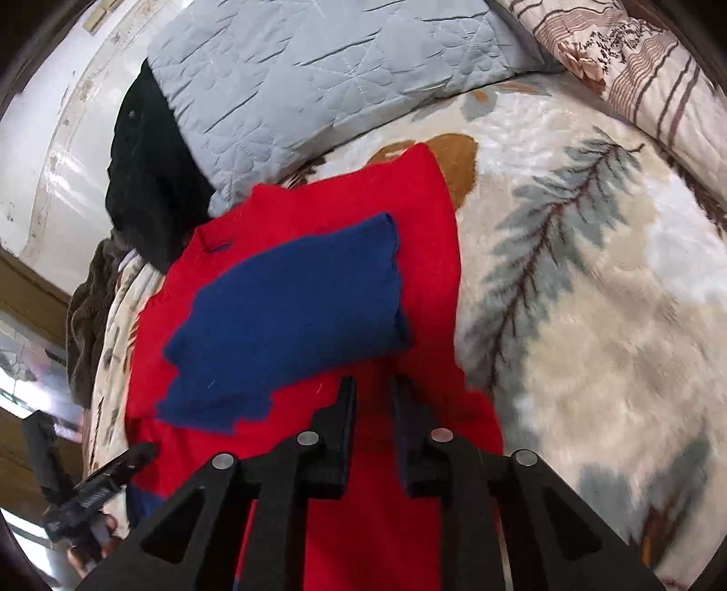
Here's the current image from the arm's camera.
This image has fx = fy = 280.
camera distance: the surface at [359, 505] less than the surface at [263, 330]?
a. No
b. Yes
b.

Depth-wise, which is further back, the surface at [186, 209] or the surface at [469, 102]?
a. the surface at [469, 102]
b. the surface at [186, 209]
b.

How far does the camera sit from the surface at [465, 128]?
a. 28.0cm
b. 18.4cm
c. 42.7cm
b.

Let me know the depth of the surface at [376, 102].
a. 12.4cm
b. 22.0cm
b.

